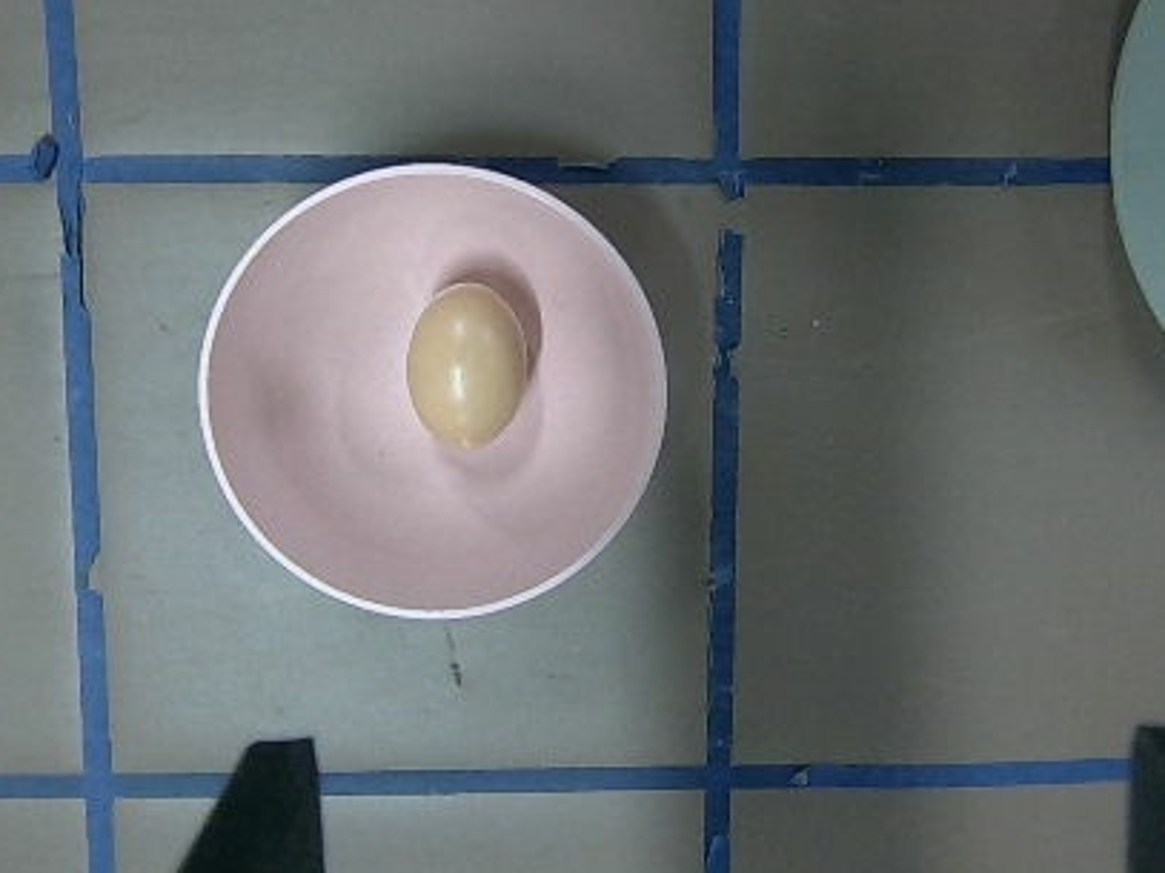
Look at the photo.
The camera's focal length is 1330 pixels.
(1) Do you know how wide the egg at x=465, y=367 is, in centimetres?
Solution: 4.2 cm wide.
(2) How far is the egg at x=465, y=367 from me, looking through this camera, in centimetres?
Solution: It's about 45.7 cm away.
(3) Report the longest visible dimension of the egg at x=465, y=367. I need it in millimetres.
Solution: Around 59 mm, longest side.
